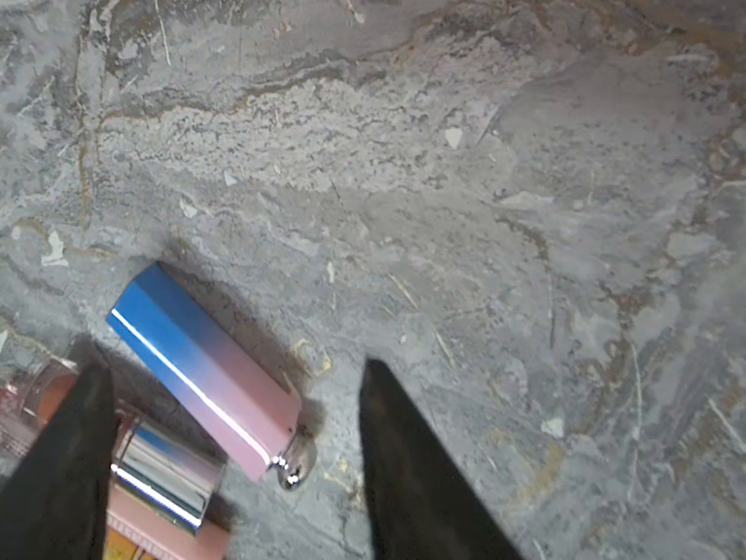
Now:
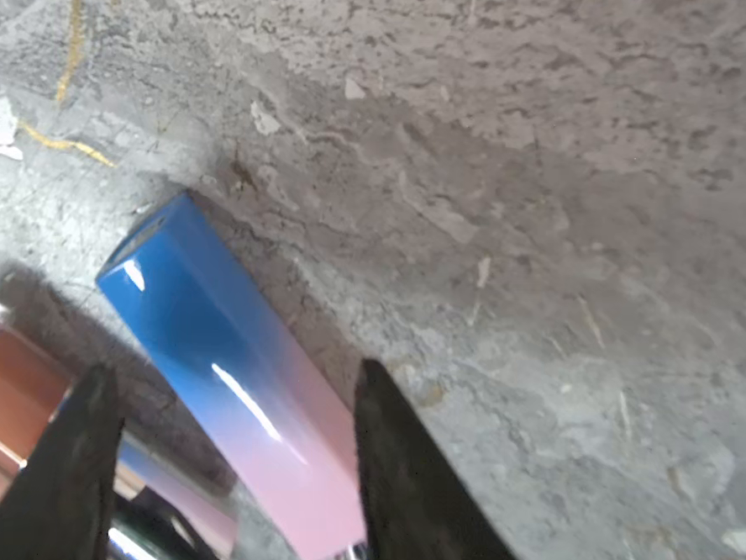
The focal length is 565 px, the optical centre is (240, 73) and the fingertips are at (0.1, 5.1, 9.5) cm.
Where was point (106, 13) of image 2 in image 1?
[96, 170]
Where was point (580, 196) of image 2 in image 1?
[368, 211]
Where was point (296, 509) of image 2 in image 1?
[242, 445]
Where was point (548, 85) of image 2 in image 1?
[329, 150]
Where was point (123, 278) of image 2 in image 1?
[117, 317]
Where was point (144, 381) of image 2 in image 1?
[158, 394]
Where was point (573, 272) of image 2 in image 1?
[380, 259]
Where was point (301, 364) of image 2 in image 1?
[240, 356]
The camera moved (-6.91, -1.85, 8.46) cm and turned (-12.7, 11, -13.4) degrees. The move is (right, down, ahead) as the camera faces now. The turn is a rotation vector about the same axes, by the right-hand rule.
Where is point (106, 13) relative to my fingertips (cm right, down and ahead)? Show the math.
Match in image 1: (96, 170)
Lens distortion: small
Without the rotation = (96, 170) rotated by (12.7, -11, 13.4) degrees = (-30, -5)
Parallax in x = -30 - 106 = -136 px
Pixels from centre = -30 - 240 = -270 px
Depth = (focal length * move right - pixels from centre * move ahead) / parallax = (565 * (-6.91) - (-270) * 8.46) / (-136) = (-3904.15 - (-2284.2)) / (-136) = -1619.95 / (-136) = 11.9 cm
Right of the camera = (x - centre x) * depth / focal length = (106 - 240) * 11.9 / 565 = -2.8 cm
Down from the camera = (y - centre y) * depth / focal length = (13 - 73) * 11.9 / 565 = -1.3 cm
From the fingertips = (right, down, depth) - fingertips = (-2.8, -1.3, 11.9) - (0.1, 5.1, 9.5) = (-2.9, -6.4, 2.4) cm
Is that point where the fingertips would close? no
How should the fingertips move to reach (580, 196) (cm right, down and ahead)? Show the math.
Match in image 1: (368, 211)
Lens distortion: small
Without the rotation = (368, 211) rotated by (12.7, -11, 13.4) degrees = (236, 94)
Parallax in x = 236 - 580 = -344 px
Pixels from centre = 236 - 240 = -4 px
Depth = (focal length * move right - pixels from centre * move ahead) / parallax = (565 * (-6.91) - (-4) * 8.46) / (-344) = (-3904.15 - (-33.84)) / (-344) = -3870.31 / (-344) = 11.3 cm
Right of the camera ~ 6.9 cm
Down from the camera ~ 2.3 cm
From the fingertips = (right, down, depth) - fingertips = (6.9, 2.3, 11.3) - (0.1, 5.1, 9.5) = (6.8, -2.8, 1.8) cm
Is that point where the fingertips would close? no
